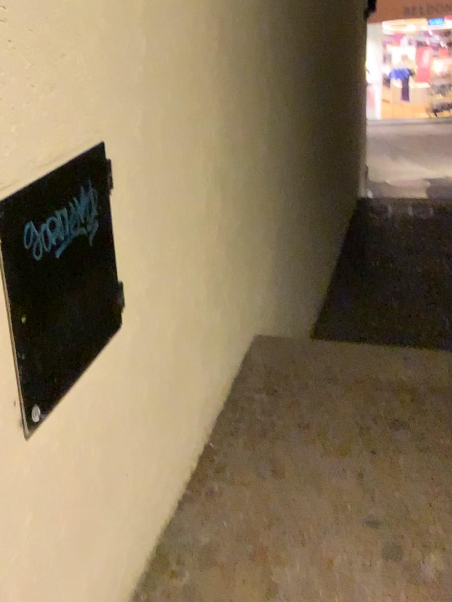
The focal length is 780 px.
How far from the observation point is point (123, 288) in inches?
84.6

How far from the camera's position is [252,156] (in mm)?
3755

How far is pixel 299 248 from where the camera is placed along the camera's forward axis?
487 centimetres

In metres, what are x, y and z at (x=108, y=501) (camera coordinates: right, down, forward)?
(-0.32, 0.54, 2.20)

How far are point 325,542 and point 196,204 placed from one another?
121 cm

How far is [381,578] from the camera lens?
2333mm

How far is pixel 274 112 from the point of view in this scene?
421 cm

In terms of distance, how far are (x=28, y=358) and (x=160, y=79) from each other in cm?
104

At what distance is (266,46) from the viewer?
3959 mm

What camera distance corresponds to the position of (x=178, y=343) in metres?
2.66

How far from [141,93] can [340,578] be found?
1510 millimetres

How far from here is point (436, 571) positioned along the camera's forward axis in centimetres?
234

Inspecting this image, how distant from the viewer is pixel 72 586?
2.01 m

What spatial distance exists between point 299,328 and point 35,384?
3.28m

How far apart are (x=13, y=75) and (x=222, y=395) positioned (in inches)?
78.5

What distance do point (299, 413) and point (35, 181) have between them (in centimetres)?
181

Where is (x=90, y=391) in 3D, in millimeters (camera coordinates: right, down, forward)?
(-341, 226, 2017)

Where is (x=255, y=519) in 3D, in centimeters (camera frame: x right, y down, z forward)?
(10, 71, 260)
